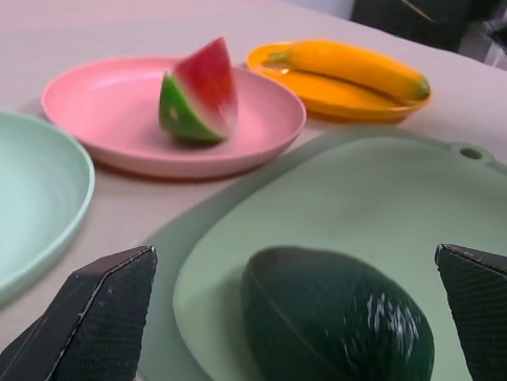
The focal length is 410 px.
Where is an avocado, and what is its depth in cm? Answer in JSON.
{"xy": [340, 341], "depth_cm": 12.2}
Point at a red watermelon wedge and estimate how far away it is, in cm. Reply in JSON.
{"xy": [199, 95], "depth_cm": 27.1}
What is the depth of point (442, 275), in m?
0.10
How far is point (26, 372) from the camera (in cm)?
5.8
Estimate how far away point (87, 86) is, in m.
0.32
